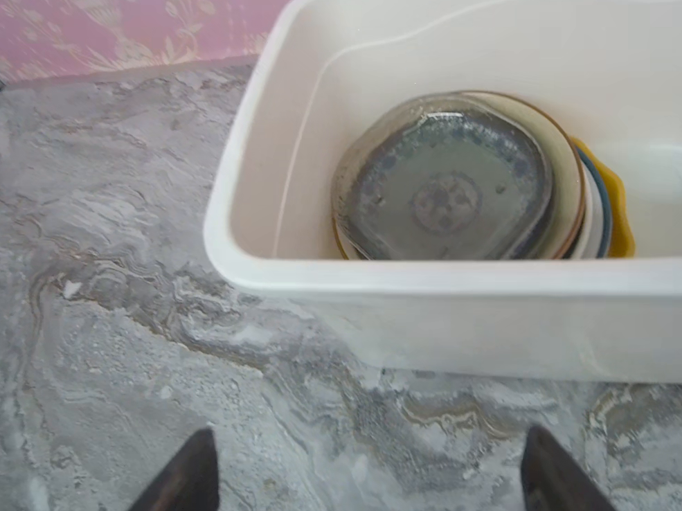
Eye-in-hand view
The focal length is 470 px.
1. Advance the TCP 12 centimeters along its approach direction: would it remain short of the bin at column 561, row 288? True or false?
False.
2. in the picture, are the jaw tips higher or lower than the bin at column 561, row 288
Lower.
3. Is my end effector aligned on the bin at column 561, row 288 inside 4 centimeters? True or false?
False.
